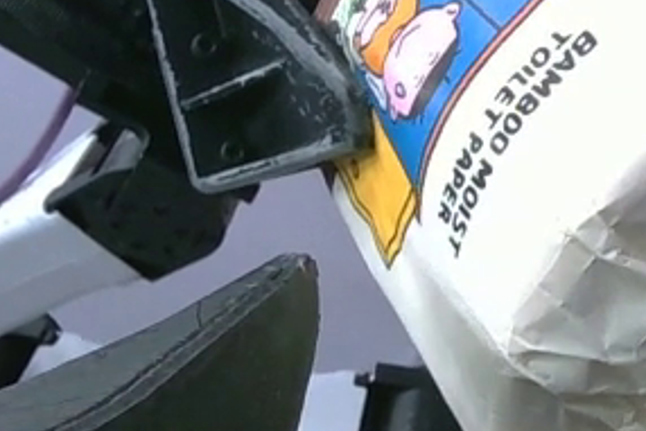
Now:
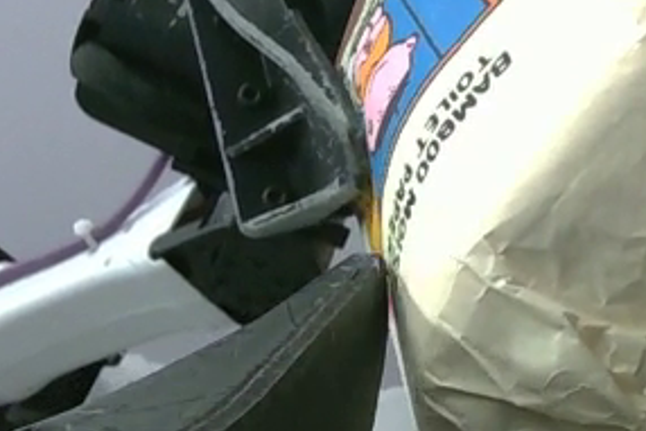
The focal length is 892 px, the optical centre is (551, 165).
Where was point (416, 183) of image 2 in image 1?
moved
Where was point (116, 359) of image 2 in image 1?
[51, 337]
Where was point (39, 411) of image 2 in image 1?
out of view
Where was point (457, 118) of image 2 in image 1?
moved
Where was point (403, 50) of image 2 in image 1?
moved
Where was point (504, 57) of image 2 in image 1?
moved
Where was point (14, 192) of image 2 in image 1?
out of view
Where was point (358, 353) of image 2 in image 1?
on the gripper
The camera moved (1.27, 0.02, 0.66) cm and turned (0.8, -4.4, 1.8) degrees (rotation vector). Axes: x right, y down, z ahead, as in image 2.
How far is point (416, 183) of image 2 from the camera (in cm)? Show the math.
Same point in image 1: it moved, so can't triangulate
Estimated depth ~ 13.3 cm
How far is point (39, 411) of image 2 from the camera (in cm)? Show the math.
Same point in image 1: out of view, so can't triangulate
Estimated depth ~ 48.1 cm
